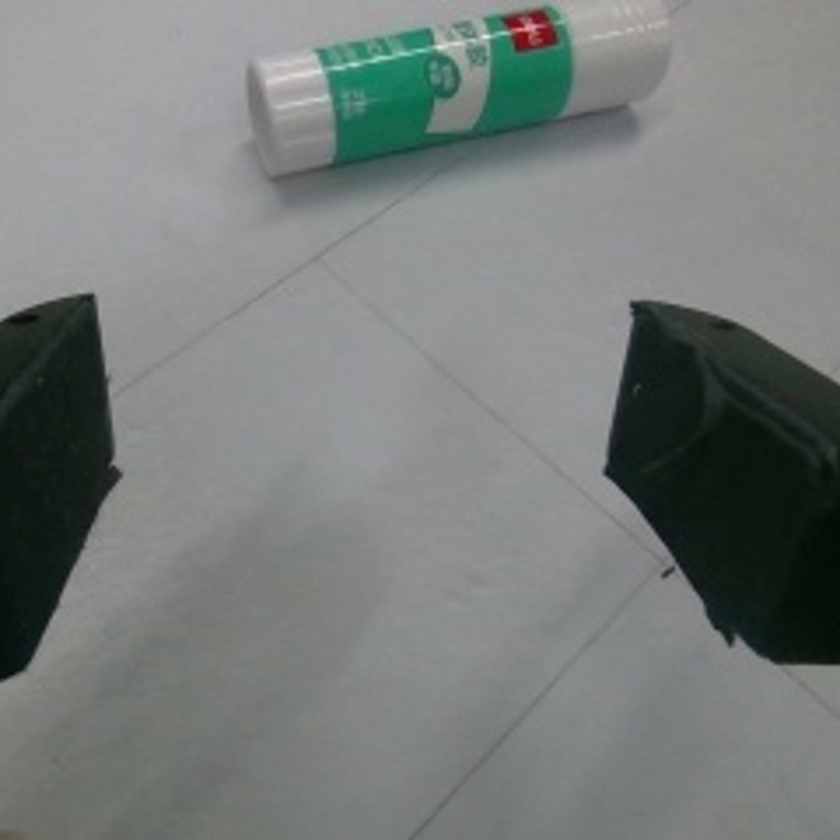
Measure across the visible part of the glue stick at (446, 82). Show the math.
Real span: about 9.7 cm
Endpoints: (255, 119), (671, 40)
Span in pixels = sqrt((671 - 255)^2 + (119 - 40)^2) = 423 px
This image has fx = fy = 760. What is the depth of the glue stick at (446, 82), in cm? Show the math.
Distance from the camera = focal length * real span / span in pixels = 760 * 9.7 / 423 = 17.4 cm
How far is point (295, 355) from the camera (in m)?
0.15
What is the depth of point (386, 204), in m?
0.17
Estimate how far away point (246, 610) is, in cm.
13.0
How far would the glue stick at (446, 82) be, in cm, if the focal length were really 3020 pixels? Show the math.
Distance from the camera = focal length * real span / span in pixels = 3020 * 9.7 / 423 = 69.3 cm
